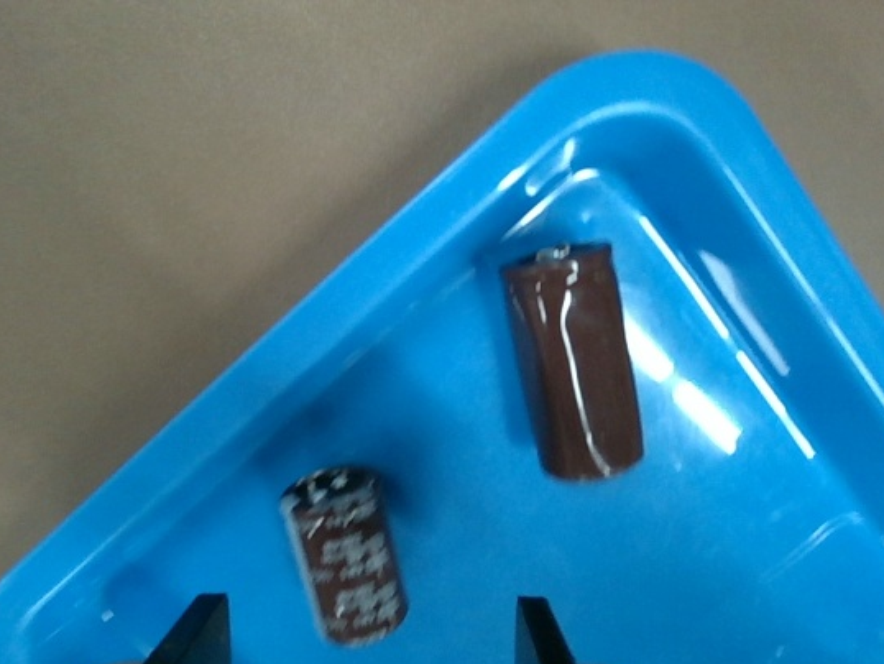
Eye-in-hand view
Q1. Estimate the physical length of the brown capacitor at [564, 299] from the picture. A rough figure will do.
A1. 6 centimetres

Q2. the brown capacitor at [564, 299] how wide
A rough figure will do.
A2. 3 centimetres

